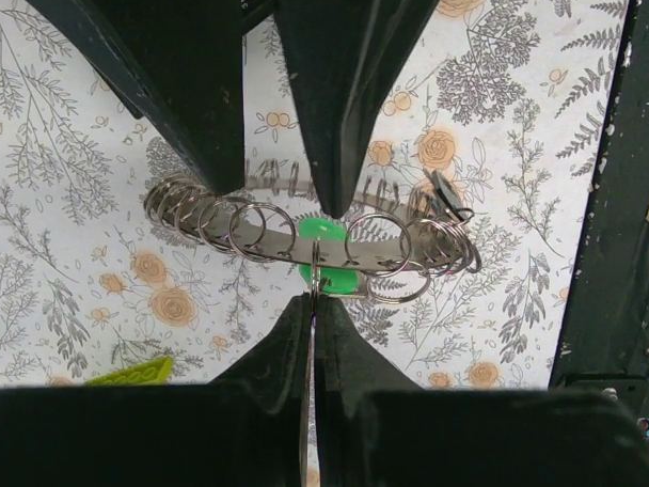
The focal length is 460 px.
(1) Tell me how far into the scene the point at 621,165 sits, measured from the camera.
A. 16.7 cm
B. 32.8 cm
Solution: B
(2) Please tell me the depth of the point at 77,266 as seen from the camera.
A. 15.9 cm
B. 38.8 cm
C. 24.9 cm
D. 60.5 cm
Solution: B
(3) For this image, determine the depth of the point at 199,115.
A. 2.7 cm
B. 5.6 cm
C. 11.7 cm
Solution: C
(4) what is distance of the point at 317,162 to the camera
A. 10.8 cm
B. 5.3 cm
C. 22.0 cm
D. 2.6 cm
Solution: A
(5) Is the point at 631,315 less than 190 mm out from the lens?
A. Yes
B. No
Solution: B
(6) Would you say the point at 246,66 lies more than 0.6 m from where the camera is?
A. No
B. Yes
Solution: A
